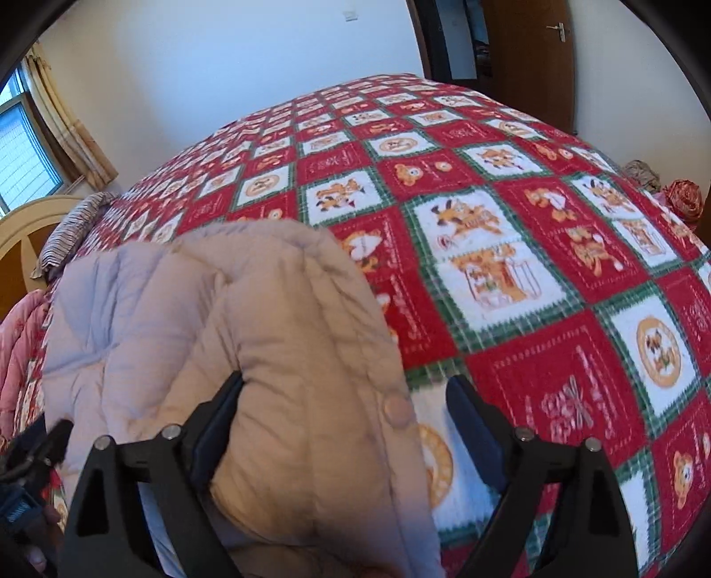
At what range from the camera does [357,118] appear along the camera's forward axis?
1.455ft

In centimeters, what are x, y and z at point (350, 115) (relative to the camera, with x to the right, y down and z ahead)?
(0.8, -38.9, 46.8)

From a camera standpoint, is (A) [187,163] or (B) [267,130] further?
(A) [187,163]

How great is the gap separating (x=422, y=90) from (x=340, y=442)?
0.719m

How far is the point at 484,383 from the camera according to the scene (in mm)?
126

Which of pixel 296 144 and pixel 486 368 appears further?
pixel 296 144

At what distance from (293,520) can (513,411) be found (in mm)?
112

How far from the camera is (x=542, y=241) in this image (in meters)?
0.163

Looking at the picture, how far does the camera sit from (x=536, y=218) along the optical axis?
6.97 inches

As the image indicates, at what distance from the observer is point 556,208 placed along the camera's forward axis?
0.178 m

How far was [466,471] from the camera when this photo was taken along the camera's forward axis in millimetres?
103

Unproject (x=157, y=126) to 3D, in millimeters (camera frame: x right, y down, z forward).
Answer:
(-1428, -1338, 1355)

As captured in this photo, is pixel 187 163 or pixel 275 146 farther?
pixel 187 163

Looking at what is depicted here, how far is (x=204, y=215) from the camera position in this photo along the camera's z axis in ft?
1.122

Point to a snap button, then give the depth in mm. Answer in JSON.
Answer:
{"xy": [397, 410], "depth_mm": 106}

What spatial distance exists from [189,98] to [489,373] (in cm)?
227.0

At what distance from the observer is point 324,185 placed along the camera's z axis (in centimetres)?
29.2
